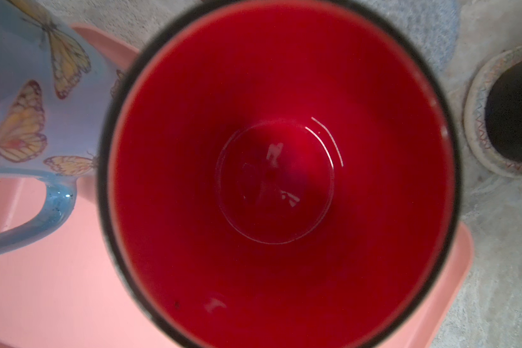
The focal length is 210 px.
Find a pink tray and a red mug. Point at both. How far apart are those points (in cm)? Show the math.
Pink tray: pixel (63, 320), depth ≈ 19.0 cm
Red mug: pixel (331, 219), depth ≈ 11.9 cm
Gap in the image plane ≈ 23.9 cm
Depth gap = 19.0 − 11.9 = 7.1 cm
Total distance = √(gap in the image plane² + depth gap²) = √(23.9² + 7.1²) = 24.9 cm
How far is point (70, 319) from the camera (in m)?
0.191
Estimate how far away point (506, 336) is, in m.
0.209
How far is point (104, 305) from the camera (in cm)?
19.1
